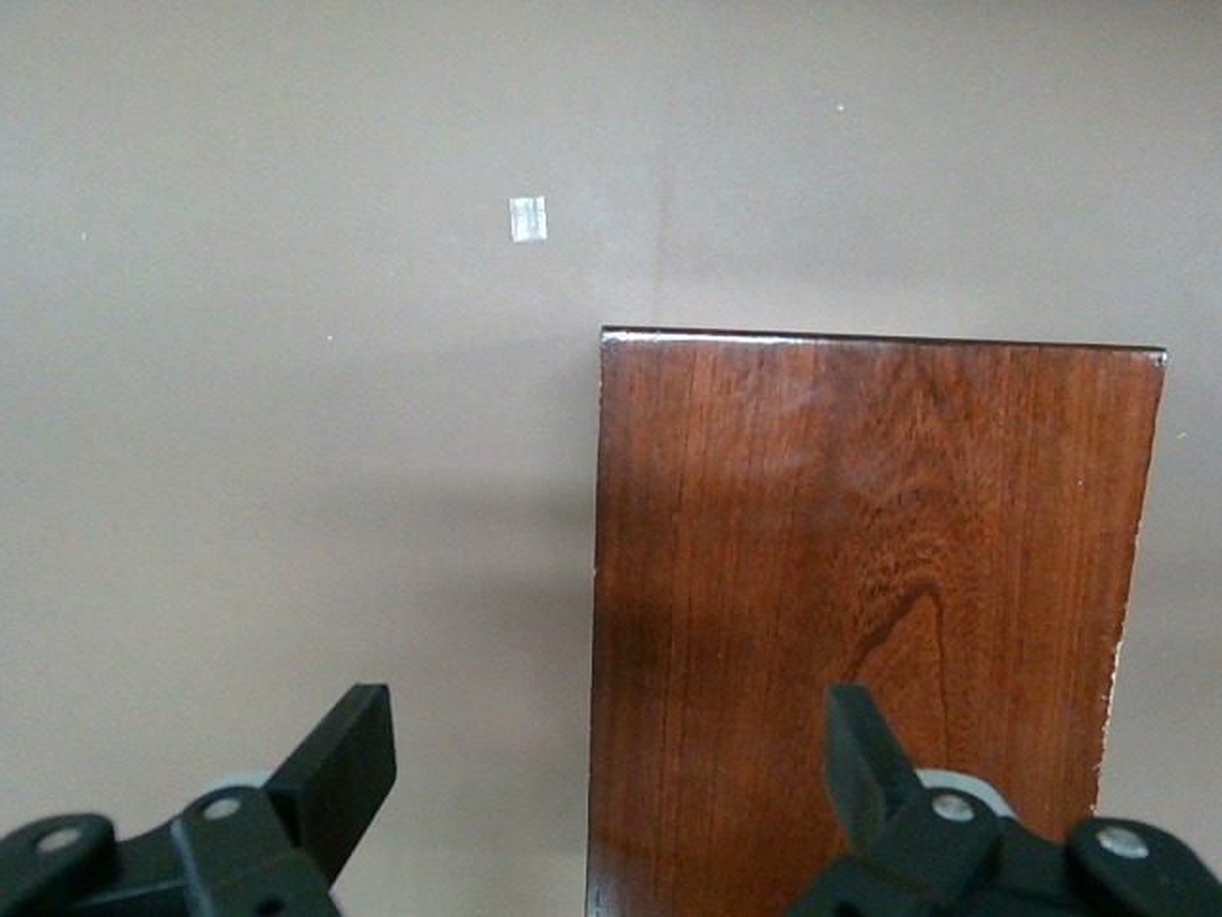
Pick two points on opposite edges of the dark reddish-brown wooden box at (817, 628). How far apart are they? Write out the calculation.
True size ≈ 25.1 cm
Endpoints: (594, 620), (1117, 641)
Apparent size = √((1117 − 594)² + (641 − 620)²) = 523 px
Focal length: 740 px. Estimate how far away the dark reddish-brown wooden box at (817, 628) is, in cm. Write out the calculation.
Depth = focal length × true size ÷ apparent size = 740 × 25.1 ÷ 523 = 35.5 cm
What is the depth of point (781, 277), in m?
0.52
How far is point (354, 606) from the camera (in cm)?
56.2
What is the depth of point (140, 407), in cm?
53.5
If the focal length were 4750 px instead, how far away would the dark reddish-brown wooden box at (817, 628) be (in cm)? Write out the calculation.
Depth = focal length × true size ÷ apparent size = 4750 × 25.1 ÷ 523 = 228.0 cm
